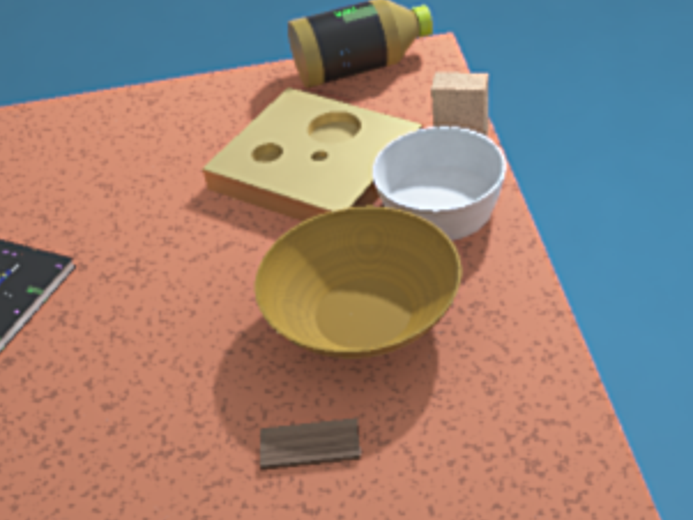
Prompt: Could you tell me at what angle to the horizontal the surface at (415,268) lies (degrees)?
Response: 41

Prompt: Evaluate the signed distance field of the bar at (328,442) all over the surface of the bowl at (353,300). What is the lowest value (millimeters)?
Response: 41

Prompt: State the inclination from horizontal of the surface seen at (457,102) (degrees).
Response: 89

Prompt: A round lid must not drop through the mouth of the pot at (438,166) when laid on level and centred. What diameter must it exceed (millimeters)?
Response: 106

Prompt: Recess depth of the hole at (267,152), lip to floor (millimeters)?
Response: 12

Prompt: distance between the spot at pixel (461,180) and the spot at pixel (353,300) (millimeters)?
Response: 160

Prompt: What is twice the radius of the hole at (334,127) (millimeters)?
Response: 49

